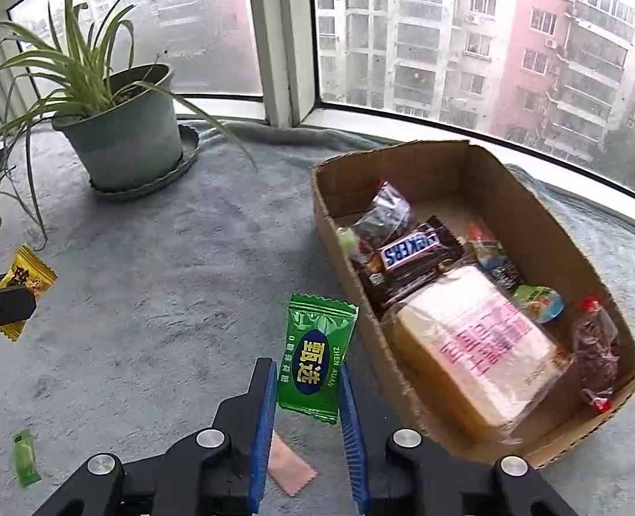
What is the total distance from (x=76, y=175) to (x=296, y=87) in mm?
333

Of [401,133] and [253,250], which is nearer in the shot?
[253,250]

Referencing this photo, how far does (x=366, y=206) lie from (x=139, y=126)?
24.4 cm

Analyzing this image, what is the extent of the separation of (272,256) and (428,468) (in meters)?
0.251

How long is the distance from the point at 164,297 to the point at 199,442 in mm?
233

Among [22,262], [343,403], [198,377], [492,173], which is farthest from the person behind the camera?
[492,173]

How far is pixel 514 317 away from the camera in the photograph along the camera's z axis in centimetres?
20.8

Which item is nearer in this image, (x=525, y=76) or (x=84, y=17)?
(x=525, y=76)

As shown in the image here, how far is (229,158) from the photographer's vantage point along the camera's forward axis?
1.333 feet

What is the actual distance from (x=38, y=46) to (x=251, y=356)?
0.390 metres

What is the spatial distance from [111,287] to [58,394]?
0.111 m

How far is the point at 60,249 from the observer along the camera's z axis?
0.325m

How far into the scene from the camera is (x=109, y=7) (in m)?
0.392

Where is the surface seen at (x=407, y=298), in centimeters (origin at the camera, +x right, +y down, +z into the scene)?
(5.8, 2.5, 22.3)

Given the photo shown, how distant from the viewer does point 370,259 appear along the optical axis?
249 millimetres

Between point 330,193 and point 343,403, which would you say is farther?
point 330,193

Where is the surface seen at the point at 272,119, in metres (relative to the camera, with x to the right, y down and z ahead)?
(-0.054, -0.171, 0.414)

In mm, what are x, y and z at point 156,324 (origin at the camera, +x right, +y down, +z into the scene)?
(-129, 52, 261)

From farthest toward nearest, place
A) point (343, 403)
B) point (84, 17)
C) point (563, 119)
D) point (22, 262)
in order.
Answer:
point (84, 17) > point (563, 119) > point (22, 262) > point (343, 403)

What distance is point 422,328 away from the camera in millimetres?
207

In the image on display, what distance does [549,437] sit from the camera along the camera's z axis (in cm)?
17.6

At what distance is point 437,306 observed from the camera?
0.216 m

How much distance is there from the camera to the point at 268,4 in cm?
30.2
